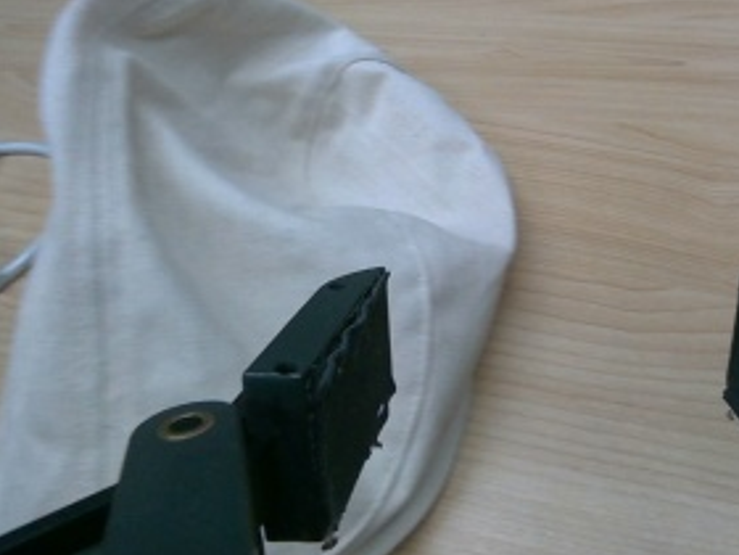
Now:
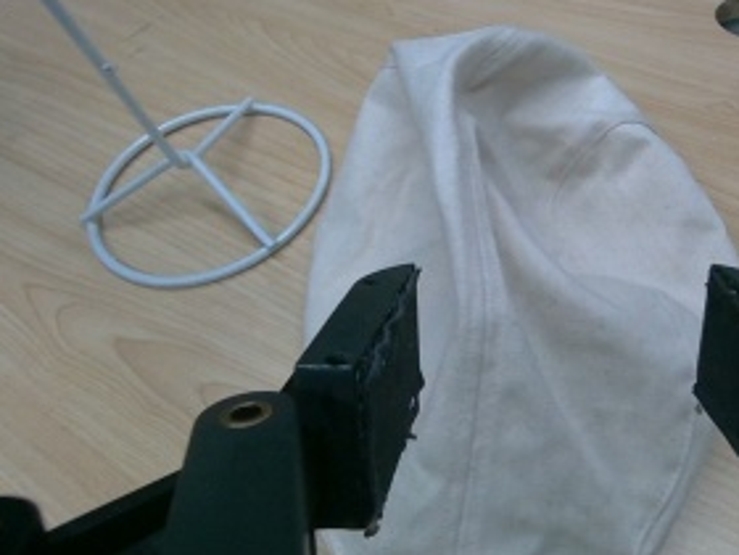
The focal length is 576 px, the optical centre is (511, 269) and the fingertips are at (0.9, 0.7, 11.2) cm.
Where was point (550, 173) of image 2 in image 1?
[295, 131]
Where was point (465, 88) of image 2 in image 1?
[132, 31]
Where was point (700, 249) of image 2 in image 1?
[459, 171]
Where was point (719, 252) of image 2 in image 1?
[480, 170]
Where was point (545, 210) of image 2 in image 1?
[295, 170]
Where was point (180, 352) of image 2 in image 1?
out of view
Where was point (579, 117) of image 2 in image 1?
[308, 64]
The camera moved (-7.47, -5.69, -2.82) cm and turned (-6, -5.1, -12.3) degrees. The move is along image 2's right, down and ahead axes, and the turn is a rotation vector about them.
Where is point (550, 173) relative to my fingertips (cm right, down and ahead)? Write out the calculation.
Match in image 1: (295, 131)
Lens distortion: small
Corrected for the turn = (295, 131) rotated by (6, 5.1, 12.3) degrees = (386, 32)
Shift in x = 386 - 550 = -164 px
Pixels from centre = 386 - 511 = -125 px
Depth = (focal length · move right - pixels from centre · move ahead) / shift = (576 · (-7.47) - (-125) · (-2.82)) / (-164) = (-4302.72 - 352.5) / (-164) = -4655.22 / (-164) = 28.4 cm
Right of the camera = (x - centre x) · depth / focal length = (550 - 511) · 28.4 / 576 = 1.9 cm
Down from the camera = (y - centre y) · depth / focal length = (173 - 269) · 28.4 / 576 = -4.7 cm
Offset = (right, down, depth) - fingertips = (1.9, -4.7, 28.4) - (0.9, 0.7, 11.2) = (1.0, -5.4, 17.2) cm
Between the fingers? no
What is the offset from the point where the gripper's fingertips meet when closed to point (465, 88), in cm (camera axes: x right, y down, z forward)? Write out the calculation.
Match in image 1: (132, 31)
Lens distortion: small
Corrected for the turn = (132, 31) rotated by (6, 5.1, 12.3) degrees = (247, -101)
Shift in x = 247 - 465 = -218 px
Pixels from centre = 247 - 511 = -264 px
Depth = (focal length · move right - pixels from centre · move ahead) / shift = (576 · (-7.47) - (-264) · (-2.82)) / (-218) = (-4302.72 - 744.48) / (-218) = -5047.2 / (-218) = 23.2 cm
Right of the camera = (x - centre x) · depth / focal length = (465 - 511) · 23.2 / 576 = -1.9 cm
Down from the camera = (y - centre y) · depth / focal length = (88 - 269) · 23.2 / 576 = -7.3 cm
Offset = (right, down, depth) - fingertips = (-1.9, -7.3, 23.2) - (0.9, 0.7, 11.2) = (-2.8, -8.0, 12.0) cm
Between the fingers? no
